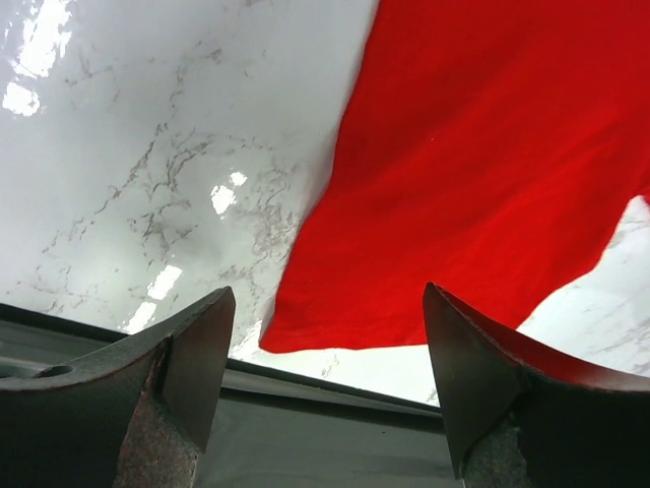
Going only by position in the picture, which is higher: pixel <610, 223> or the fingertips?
pixel <610, 223>

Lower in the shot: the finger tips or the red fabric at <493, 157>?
the finger tips

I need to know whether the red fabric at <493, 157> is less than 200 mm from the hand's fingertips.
yes

